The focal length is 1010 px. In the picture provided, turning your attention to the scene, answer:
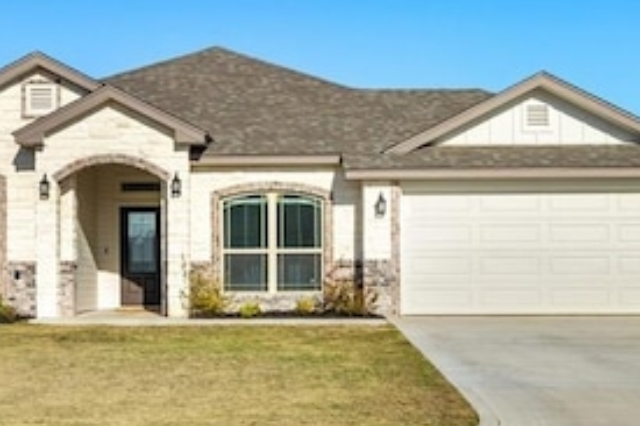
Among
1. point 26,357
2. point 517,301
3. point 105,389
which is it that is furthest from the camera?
point 517,301

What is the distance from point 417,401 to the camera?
36.2 feet

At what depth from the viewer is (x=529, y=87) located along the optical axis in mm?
22296

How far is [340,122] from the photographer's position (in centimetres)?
2432

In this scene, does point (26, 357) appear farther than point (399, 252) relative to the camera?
No

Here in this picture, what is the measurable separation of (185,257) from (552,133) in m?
8.39

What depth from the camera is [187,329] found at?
18629 mm

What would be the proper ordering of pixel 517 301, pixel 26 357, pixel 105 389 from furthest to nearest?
pixel 517 301 > pixel 26 357 > pixel 105 389

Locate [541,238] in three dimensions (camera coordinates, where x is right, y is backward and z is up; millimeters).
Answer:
(4616, -21385, -554)

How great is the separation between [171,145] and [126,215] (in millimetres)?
3054

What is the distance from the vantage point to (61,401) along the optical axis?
11058 mm

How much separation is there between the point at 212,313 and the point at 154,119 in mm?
4231

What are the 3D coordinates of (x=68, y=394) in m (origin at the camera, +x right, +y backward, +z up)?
(-2.94, -11.56, -2.12)

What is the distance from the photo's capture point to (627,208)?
21.4 metres

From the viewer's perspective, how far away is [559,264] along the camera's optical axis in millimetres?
21302

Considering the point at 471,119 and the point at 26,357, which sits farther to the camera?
the point at 471,119

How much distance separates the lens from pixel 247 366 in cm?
1387

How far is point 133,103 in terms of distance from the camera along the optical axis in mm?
21101

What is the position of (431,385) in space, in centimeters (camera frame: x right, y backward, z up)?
(135, -1222, -209)

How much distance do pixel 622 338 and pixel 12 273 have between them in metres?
12.5

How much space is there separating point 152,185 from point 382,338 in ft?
27.8

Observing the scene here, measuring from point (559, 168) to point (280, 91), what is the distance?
806cm

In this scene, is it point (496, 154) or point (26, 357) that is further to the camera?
point (496, 154)
